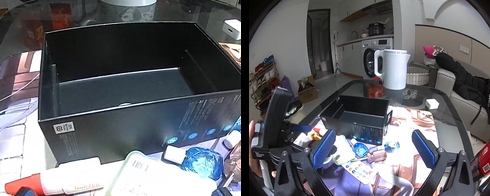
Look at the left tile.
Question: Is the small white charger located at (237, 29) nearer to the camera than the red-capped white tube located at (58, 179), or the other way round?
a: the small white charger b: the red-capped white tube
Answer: b

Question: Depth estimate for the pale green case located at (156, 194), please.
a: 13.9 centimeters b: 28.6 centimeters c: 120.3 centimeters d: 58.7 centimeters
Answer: a

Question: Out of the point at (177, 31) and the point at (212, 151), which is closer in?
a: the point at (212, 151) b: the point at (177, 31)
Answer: a

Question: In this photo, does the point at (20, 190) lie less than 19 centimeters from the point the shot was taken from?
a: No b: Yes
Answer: b

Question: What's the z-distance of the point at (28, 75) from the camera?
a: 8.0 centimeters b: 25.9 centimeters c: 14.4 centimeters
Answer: b

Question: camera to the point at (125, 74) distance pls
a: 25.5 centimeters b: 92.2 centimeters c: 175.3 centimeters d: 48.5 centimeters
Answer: a

